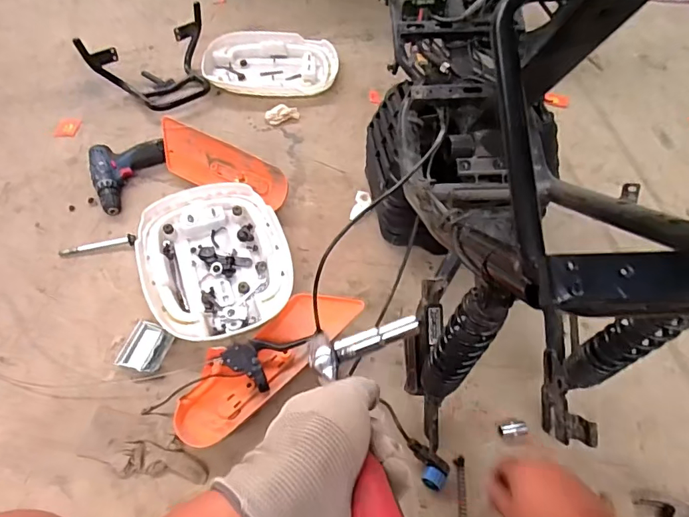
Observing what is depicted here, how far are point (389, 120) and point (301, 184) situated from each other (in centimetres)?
27.9

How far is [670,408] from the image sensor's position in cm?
79.5

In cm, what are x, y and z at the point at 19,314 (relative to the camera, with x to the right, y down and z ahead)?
(-60.2, 10.4, 82.0)

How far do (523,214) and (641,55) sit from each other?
4.973 ft

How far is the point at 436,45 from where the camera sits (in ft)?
2.64

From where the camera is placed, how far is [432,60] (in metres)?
0.78

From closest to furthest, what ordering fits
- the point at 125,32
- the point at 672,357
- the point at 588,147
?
the point at 672,357
the point at 588,147
the point at 125,32

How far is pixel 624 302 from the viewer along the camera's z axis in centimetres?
32.6

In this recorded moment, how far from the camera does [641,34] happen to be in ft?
5.00

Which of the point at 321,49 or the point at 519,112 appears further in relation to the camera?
the point at 321,49

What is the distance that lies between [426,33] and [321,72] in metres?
0.59

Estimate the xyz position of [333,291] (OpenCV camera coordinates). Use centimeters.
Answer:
(-2.4, 6.4, 90.2)

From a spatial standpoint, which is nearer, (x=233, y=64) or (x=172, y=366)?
(x=172, y=366)

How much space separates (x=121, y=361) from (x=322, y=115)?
2.641 ft

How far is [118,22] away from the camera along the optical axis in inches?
62.00

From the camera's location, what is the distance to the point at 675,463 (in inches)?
29.19

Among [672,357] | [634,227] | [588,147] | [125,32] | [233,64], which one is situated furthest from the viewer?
[125,32]

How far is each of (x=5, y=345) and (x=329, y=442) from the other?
0.80 m

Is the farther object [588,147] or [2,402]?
[588,147]

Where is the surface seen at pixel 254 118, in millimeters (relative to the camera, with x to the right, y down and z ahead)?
(-239, -368, 1216)

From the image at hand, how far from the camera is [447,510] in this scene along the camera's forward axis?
665mm

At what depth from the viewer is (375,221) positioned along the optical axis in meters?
1.00

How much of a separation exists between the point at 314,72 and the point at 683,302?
119.0cm
